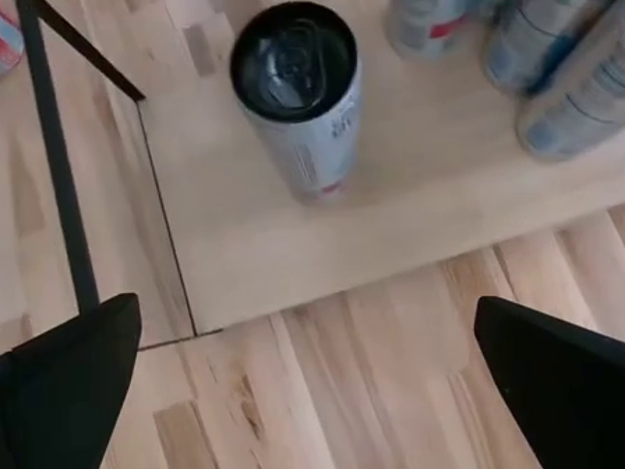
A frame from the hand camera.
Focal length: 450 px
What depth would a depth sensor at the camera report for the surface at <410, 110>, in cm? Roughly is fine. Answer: 34 centimetres
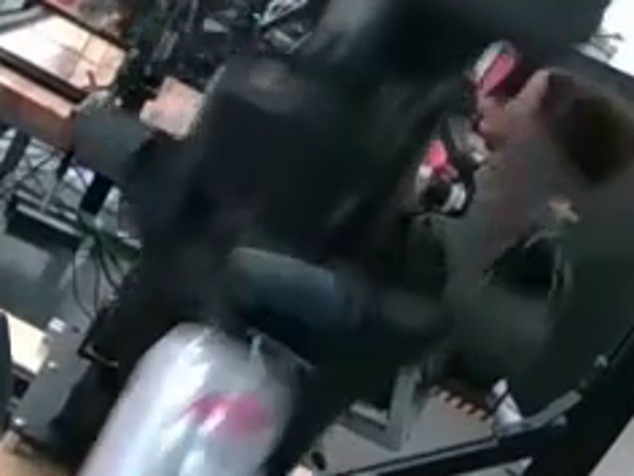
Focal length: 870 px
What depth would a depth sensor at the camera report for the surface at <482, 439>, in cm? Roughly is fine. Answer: 76 centimetres
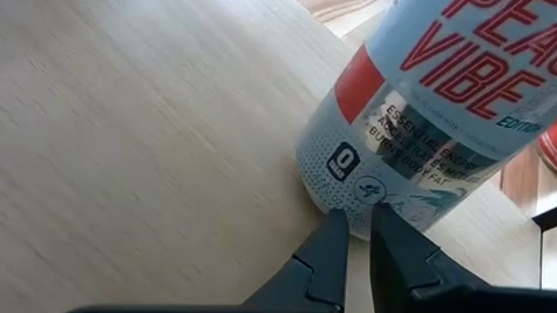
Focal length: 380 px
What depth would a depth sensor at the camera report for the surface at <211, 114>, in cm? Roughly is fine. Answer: 14 centimetres
